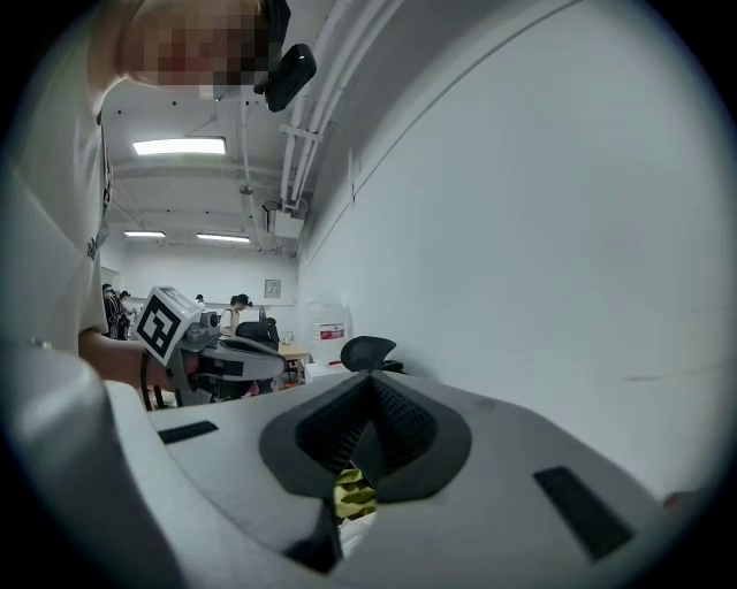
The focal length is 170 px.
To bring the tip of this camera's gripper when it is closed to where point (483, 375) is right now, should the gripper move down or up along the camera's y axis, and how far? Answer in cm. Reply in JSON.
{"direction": "down", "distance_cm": 18.9}

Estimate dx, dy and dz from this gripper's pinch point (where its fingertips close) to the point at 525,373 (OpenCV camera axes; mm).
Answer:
(376, 148, 204)

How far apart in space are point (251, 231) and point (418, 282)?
5.141 metres

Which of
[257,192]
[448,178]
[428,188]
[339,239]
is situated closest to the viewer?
[448,178]

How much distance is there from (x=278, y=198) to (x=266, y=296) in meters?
3.342

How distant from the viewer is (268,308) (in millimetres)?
5146

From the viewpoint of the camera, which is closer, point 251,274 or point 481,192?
point 481,192

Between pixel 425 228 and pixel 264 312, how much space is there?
16.636 ft

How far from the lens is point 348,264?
137.0 cm

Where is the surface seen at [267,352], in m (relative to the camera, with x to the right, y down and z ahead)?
(-0.142, 0.088, 0.213)

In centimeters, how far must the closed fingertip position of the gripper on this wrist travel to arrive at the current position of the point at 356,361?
64.7

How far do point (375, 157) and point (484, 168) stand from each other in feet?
2.815

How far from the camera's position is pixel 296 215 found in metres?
2.923

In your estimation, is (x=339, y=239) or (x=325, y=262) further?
(x=325, y=262)

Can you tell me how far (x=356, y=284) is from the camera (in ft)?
3.982

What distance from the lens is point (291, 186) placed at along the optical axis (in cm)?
209.3

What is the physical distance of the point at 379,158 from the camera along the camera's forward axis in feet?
3.182

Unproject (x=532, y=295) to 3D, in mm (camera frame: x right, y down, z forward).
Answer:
(373, 14, 317)

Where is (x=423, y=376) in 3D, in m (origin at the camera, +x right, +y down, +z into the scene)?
(0.201, 0.335, 0.610)

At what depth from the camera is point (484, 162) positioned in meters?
0.402

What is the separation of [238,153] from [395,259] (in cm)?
319.2

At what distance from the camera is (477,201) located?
0.440 meters

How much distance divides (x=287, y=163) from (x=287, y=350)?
2.310 m

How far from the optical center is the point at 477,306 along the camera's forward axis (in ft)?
1.469

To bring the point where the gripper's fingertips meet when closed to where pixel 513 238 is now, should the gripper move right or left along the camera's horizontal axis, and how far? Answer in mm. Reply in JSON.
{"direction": "right", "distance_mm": 364}

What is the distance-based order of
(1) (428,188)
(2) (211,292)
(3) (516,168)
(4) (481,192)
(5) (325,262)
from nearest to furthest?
(3) (516,168)
(4) (481,192)
(1) (428,188)
(5) (325,262)
(2) (211,292)

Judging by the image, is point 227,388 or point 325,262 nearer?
point 227,388
